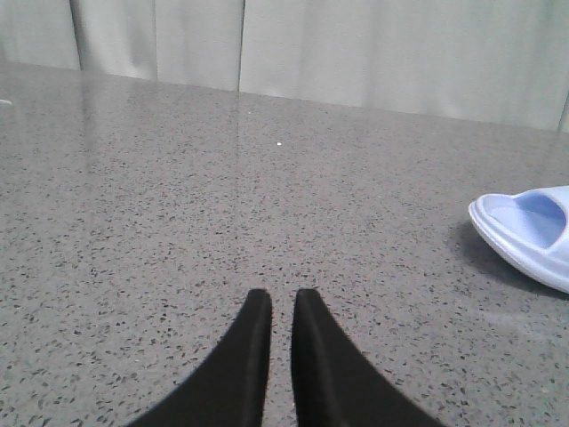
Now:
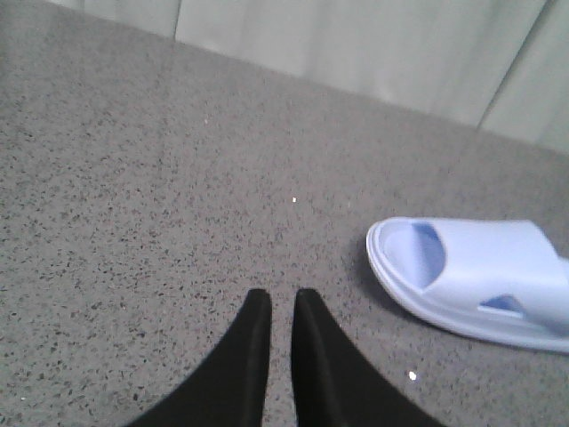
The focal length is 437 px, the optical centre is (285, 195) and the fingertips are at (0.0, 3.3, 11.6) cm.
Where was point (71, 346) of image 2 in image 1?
[180, 316]
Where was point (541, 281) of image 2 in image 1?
out of view
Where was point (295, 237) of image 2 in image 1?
[388, 226]
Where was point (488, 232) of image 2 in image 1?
out of view
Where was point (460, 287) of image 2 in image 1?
out of view
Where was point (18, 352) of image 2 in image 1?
[129, 322]
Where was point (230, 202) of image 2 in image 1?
[315, 201]
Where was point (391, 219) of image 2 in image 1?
[491, 194]
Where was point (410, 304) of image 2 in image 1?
[535, 268]
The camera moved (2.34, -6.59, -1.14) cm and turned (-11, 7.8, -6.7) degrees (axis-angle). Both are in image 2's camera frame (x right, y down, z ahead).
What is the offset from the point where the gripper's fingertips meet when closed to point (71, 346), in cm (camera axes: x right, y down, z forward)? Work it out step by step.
Same point in image 1: (180, 316)
Lens distortion: small
Without the rotation = (180, 316) rotated by (11, -7.8, 6.7) degrees = (110, 216)
Shift in y = 216 - 346 = -130 px
Pixels from centre = 216 - 195 = 21 px
Depth = (focal length * move down - pixels from centre * move ahead) / shift = (437 * (-6.59) - 21 * (-1.14)) / (-130) = (-2879.83 - (-23.94)) / (-130) = -2855.89 / (-130) = 22.0 cm
Right of the camera ~ -10.6 cm
Down from the camera ~ 7.5 cm
Offset = (right, down, depth) - fingertips = (-10.6, 7.5, 22.0) - (0.0, 3.3, 11.6) = (-10.6, 4.2, 10.4) cm
Between the fingers? no
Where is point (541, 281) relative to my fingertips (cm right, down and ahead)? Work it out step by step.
Same point in image 1: out of view, so can't triangulate
Depth by eye ~ 28.5 cm
Right of the camera ~ 16.5 cm
Down from the camera ~ 5.5 cm
Offset = (right, down, depth) - fingertips = (16.5, 5.5, 28.5) - (0.0, 3.3, 11.6) = (16.5, 2.2, 16.9) cm
Between the fingers? no
